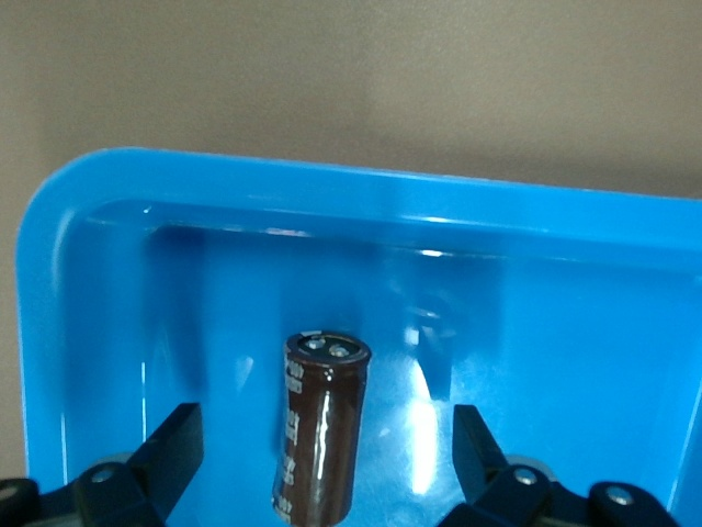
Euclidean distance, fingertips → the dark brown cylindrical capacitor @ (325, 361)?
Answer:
about 4.4cm
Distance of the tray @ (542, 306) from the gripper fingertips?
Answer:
about 9.4cm
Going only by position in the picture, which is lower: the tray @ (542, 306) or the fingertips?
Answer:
the fingertips
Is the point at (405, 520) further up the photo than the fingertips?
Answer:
no
